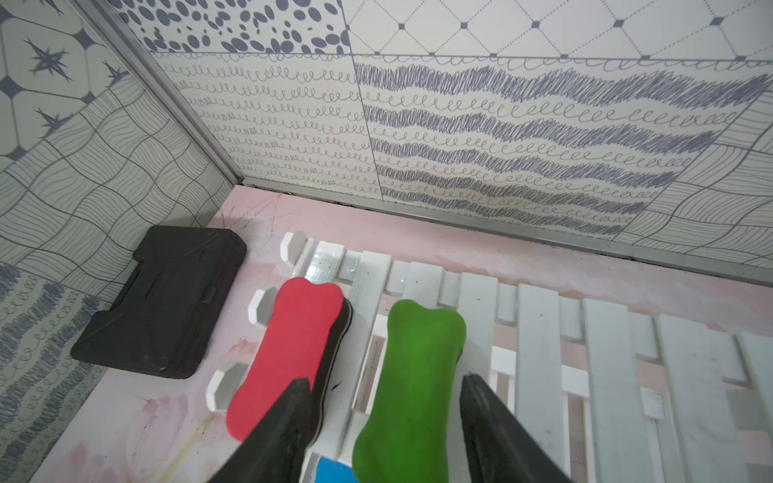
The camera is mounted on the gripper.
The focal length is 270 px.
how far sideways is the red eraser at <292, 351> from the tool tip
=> For the red eraser at <292, 351>: 1.7 in to the left.
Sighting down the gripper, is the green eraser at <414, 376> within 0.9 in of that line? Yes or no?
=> yes
